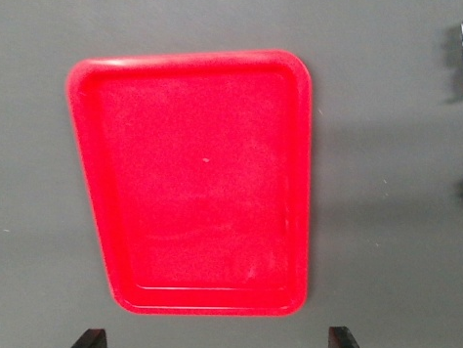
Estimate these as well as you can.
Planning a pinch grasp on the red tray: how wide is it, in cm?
27.3 centimeters.

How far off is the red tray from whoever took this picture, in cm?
46.9 centimeters.

